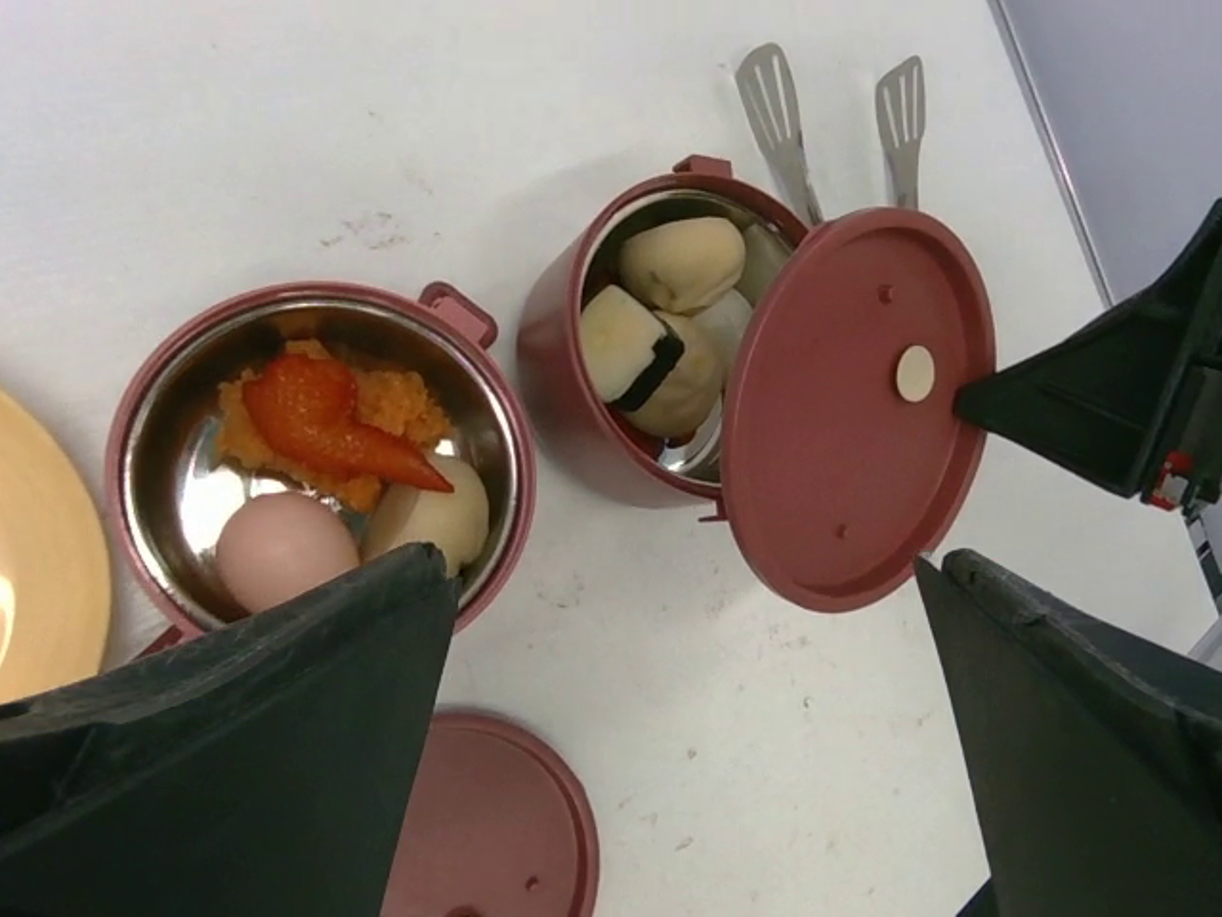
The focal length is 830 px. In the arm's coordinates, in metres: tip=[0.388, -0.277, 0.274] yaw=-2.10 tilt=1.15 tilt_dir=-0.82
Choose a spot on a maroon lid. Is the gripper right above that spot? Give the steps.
Maroon lid: pixel (850, 459)
Going straight down, the gripper lands at: (403, 594)
Error right in the picture: about 0.121 m
Error up in the picture: about 0.048 m
Picture right, in the arm's axes = (cos(yaw), sin(yaw)) = (cos(-2.10), sin(-2.10)) = (-0.505, -0.863)
Picture up, in the arm's axes = (-sin(yaw), cos(yaw)) = (0.863, -0.505)
Move = error right * picture right + error up * picture up = 0.121 * (-0.505, -0.863) + 0.048 * (0.863, -0.505) = (-0.020, -0.129) m
Goal = tip + move = (0.388, -0.277) + (-0.020, -0.129) = (0.368, -0.406) m
Distance to move = sqrt((-0.020)^2 + (-0.129)^2) = 0.131 m
Lined up (within 0.02 m)? 0.131 >= 0.02, so no
